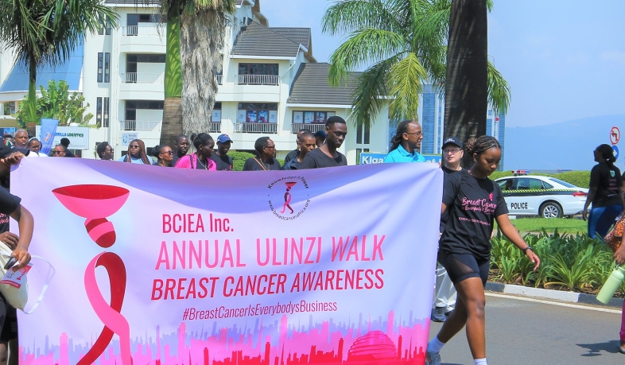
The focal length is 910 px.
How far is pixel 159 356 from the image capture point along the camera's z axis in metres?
5.47

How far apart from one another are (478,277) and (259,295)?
5.16 feet

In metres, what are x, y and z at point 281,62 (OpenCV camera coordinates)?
(-1.98, -7.73, 58.88)

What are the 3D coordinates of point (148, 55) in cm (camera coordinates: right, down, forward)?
(-1055, -819, 5823)

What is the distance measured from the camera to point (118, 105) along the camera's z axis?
5892cm

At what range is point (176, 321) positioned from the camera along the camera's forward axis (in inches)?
220

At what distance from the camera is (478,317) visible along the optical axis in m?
6.34

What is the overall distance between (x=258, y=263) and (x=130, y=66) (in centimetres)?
5484

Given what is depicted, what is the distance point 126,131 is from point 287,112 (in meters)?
10.6

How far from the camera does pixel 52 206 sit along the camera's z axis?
5.05 meters

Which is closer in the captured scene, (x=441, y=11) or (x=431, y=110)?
(x=441, y=11)

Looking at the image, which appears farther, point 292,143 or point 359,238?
point 292,143

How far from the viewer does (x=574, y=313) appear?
10.3 meters

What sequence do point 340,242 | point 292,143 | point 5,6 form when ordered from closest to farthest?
point 340,242 < point 5,6 < point 292,143

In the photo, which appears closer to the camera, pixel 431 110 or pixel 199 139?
pixel 199 139

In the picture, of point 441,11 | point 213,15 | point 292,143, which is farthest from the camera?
point 292,143

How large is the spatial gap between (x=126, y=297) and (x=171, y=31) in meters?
11.0

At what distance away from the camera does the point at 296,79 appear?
200 ft

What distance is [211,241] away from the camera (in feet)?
18.8

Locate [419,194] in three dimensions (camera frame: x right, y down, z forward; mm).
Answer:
(764, 86, 6619)

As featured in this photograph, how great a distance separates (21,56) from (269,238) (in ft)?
52.9

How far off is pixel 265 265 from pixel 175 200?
787 millimetres

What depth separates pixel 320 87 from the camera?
60.0 meters
